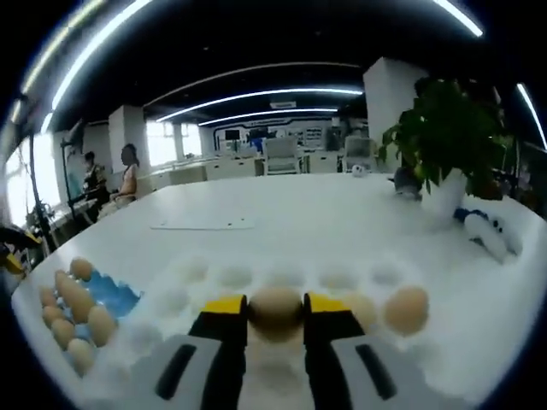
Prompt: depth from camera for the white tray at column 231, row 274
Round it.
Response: 7 inches

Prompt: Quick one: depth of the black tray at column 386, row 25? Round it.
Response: This image doesn't seem to have a black tray in it.

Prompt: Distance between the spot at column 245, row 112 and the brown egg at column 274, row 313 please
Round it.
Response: 250 inches

